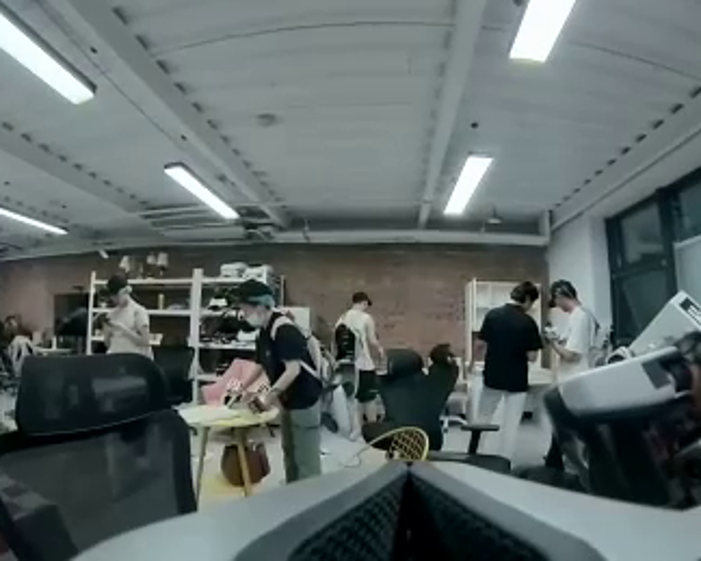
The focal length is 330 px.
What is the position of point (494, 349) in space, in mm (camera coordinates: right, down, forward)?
(1119, 539, 2349)

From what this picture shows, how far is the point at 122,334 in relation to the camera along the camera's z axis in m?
2.618

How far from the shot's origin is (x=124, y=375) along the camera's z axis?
675 millimetres

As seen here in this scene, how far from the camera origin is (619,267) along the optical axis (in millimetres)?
3093

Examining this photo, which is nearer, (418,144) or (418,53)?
(418,53)

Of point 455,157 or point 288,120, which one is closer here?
point 288,120

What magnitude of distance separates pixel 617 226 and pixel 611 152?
1121 mm

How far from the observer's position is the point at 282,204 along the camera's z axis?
431.4cm

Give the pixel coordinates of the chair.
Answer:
(87, 453)

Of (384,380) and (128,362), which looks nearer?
(128,362)

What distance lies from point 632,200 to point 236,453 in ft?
14.216

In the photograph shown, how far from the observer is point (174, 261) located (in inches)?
195.25

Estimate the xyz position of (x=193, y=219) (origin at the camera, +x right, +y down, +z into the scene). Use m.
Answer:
(-2.227, -0.869, 4.487)

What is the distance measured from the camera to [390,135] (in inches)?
108.67

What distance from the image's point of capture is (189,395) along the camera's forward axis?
142.66 inches

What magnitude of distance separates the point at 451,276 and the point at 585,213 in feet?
6.341

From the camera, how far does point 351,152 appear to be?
310.0 centimetres

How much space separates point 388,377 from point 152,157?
3.183 m
